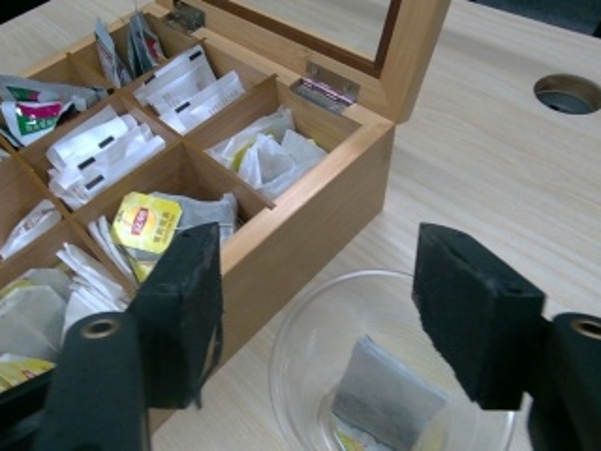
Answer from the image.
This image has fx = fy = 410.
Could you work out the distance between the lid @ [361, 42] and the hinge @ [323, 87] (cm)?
3.1 cm
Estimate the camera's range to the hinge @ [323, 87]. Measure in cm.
23.4 cm
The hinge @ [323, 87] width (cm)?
1.9 cm
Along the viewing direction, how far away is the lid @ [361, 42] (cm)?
22.2 cm
